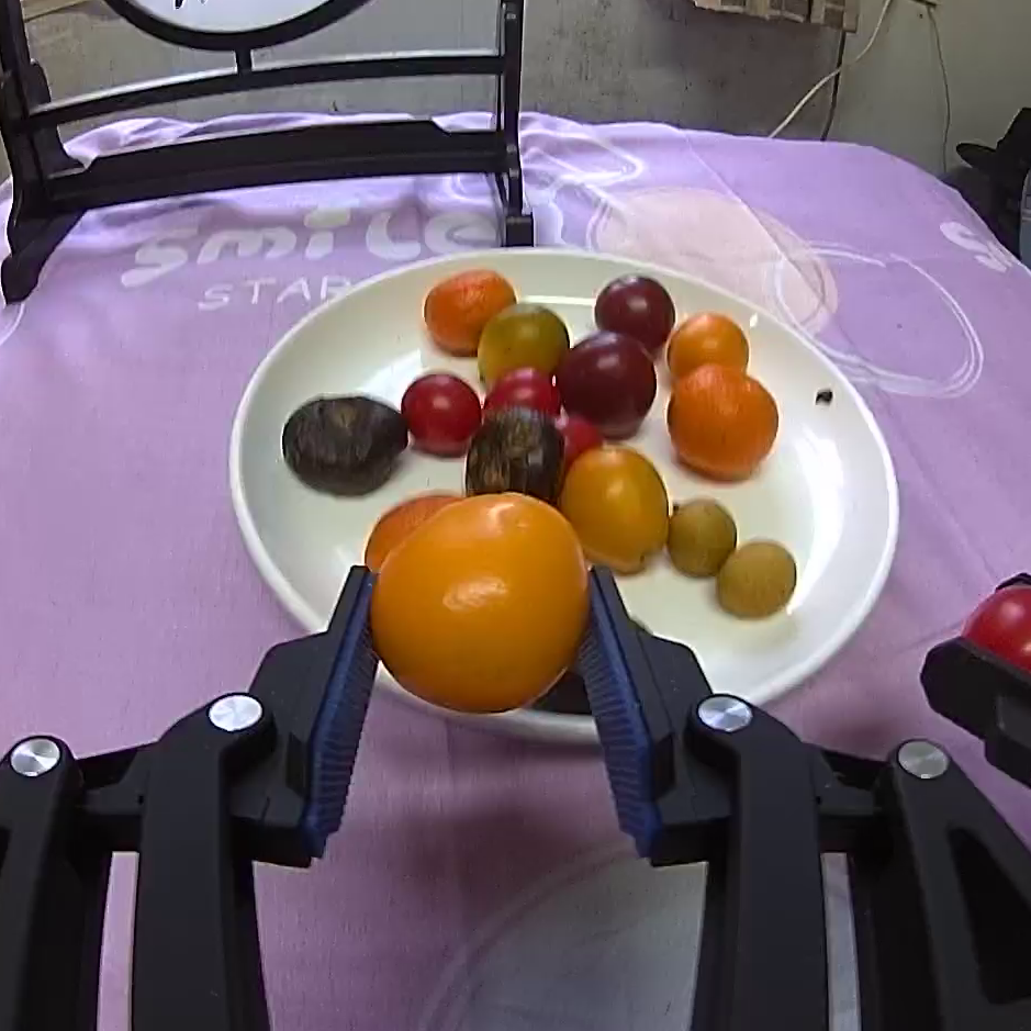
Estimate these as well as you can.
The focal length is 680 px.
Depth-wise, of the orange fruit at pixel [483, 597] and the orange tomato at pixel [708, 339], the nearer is the orange fruit.
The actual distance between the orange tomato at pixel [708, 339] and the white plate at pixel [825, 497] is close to 8.6 cm.
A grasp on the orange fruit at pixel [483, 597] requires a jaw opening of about 3.5 cm.
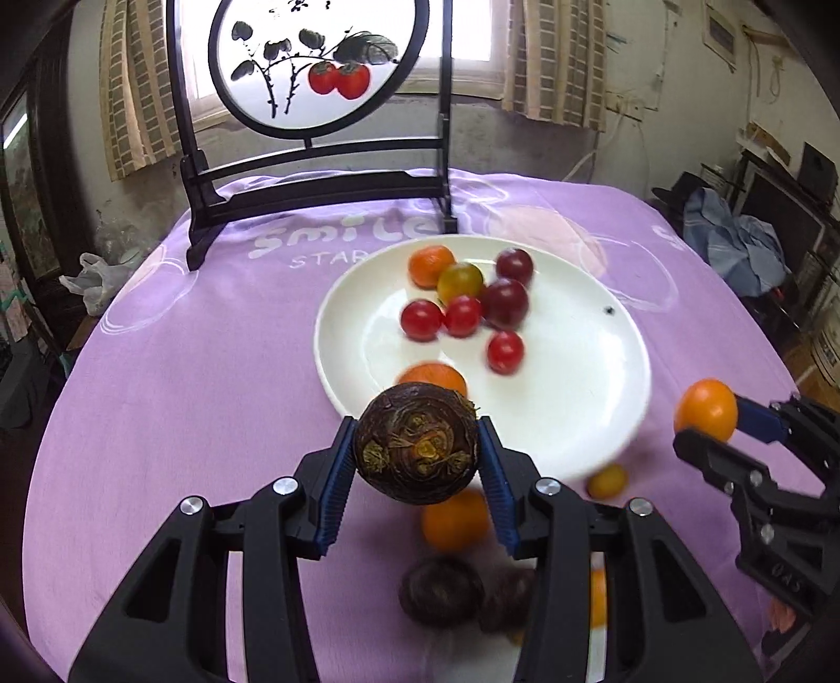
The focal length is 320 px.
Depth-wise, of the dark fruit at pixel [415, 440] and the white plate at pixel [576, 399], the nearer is the dark fruit.
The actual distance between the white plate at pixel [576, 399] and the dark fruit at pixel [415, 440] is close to 16.4 cm.
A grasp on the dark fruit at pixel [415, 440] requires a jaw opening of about 4.1 cm.
